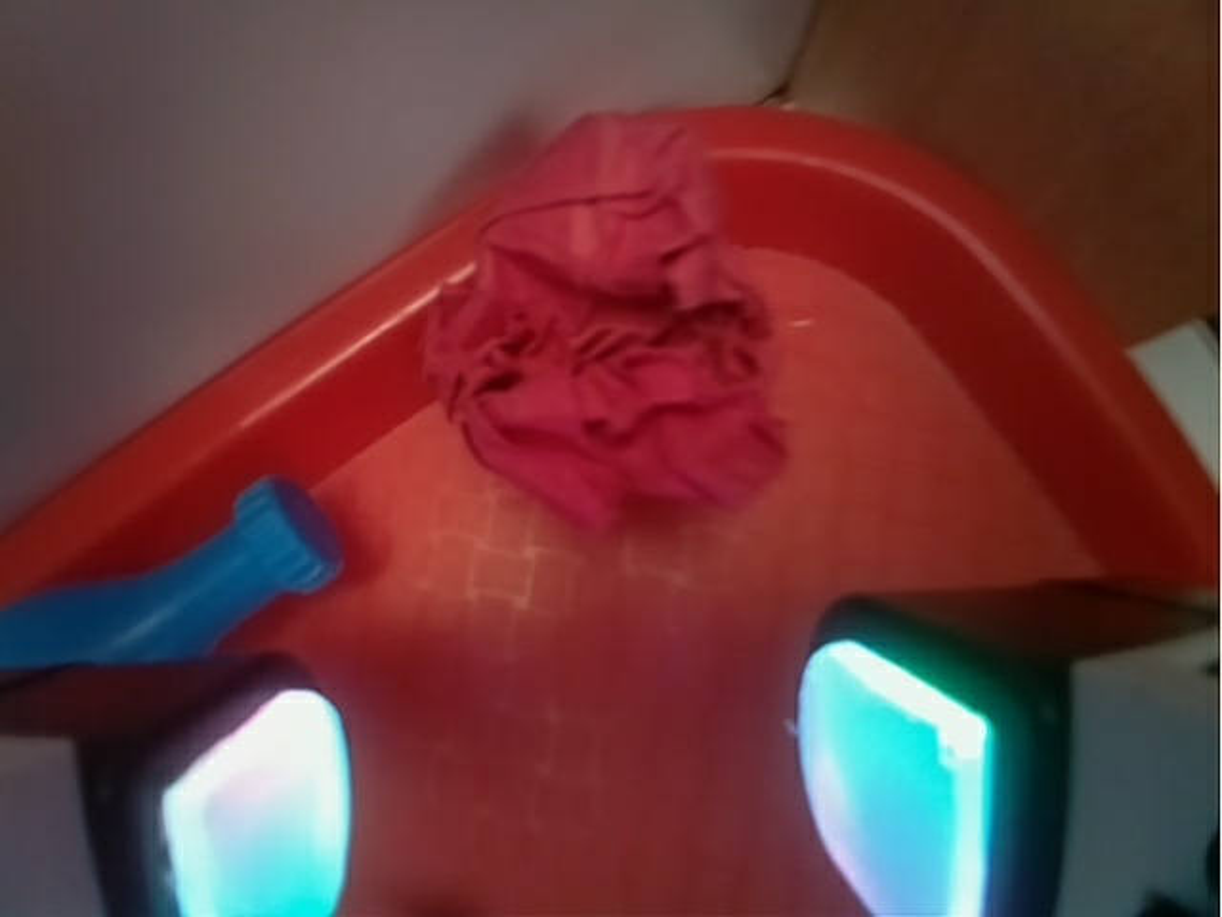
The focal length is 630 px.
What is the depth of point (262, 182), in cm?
7.3
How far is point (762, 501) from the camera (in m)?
0.104
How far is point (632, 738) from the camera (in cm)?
9.8
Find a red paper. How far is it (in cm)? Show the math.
Position in the image: (596, 383)
Opposite edges: (528, 174), (659, 496)
Span in the image = √((659 − 528)² + (496 − 174)²) = 348 px
Actual span ≈ 4.2 cm
Distance = focal length × actual span ÷ span in the image = 630 × 4.2 ÷ 348 = 7.6 cm
